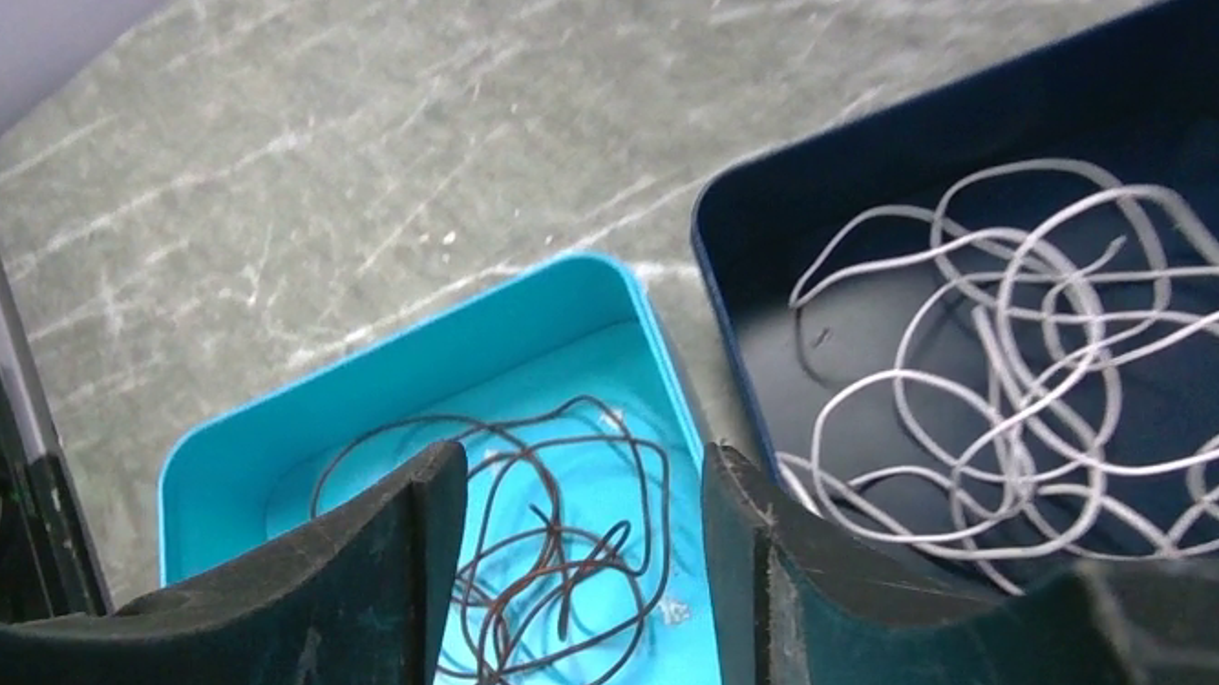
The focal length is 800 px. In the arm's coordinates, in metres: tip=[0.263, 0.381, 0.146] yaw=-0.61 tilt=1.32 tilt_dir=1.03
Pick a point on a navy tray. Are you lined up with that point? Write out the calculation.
Navy tray: pixel (1208, 95)
Going straight down, the gripper lands at: (709, 584)
Error right in the image ≈ 0.180 m
Error up in the image ≈ 0.146 m
Image right, in the arm's axes = (cos(yaw), sin(yaw)) = (cos(-0.61), sin(-0.61)) = (0.820, -0.573)
Image up, in the arm's axes = (-sin(yaw), cos(yaw)) = (0.573, 0.820)
Move = error right · image right + error up · image up = 0.180 · (0.820, -0.573) + 0.146 · (0.573, 0.820) = (0.231, 0.017) m
Target = tip + move = (0.263, 0.381) + (0.231, 0.017) = (0.494, 0.398) m
Length of the move = √(0.231² + 0.017²) = 0.232 m
Lined up (within 0.02 m)? 0.232 ≥ 0.02, so no
